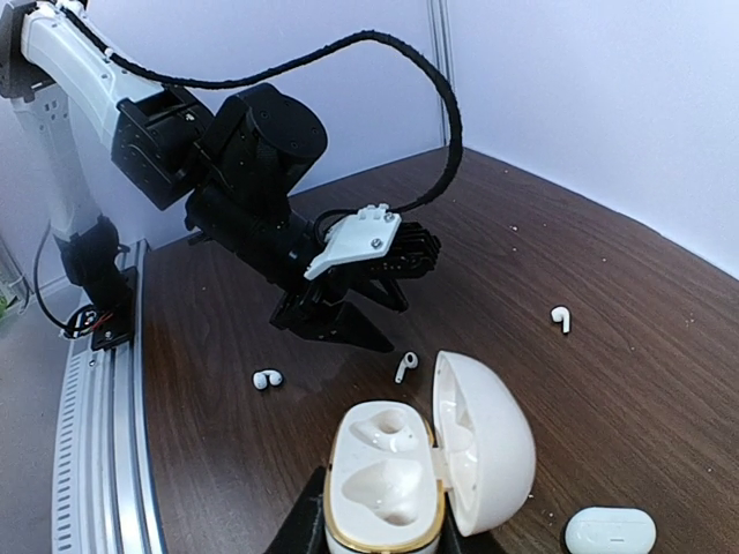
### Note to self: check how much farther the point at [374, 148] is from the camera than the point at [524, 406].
52.6 cm

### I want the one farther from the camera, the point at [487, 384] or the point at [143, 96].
the point at [143, 96]

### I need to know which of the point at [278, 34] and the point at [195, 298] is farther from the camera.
the point at [278, 34]

